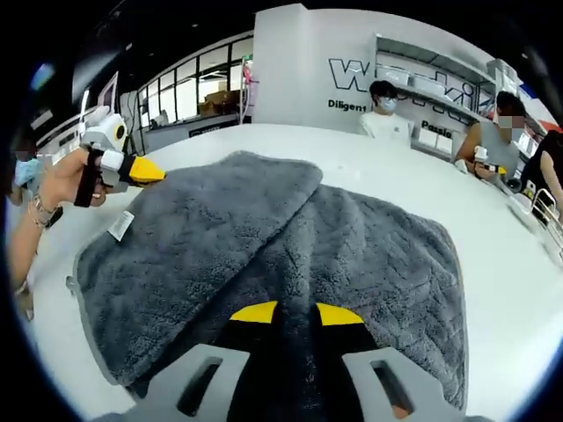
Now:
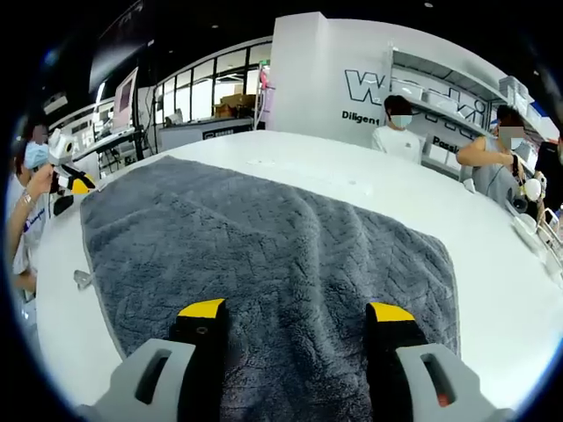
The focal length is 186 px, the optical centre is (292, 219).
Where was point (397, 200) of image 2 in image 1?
[390, 183]
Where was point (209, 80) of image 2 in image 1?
[193, 79]
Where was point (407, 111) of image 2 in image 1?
[393, 95]
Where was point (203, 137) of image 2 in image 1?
[190, 136]
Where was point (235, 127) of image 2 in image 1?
[221, 123]
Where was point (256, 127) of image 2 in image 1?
[242, 122]
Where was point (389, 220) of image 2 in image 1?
[386, 204]
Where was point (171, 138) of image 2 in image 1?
[157, 140]
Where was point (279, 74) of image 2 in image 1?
[262, 68]
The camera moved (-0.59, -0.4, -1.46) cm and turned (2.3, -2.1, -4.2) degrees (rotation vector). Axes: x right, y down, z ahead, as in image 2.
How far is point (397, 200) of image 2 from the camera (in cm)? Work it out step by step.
Same point in image 1: (390, 183)
Lens distortion: too large to triangulate
Depth by eye ≈ 32.6 cm
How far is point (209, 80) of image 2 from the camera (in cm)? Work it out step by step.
Same point in image 1: (193, 79)
Lens distortion: too large to triangulate
Depth by eye ≈ 316.7 cm
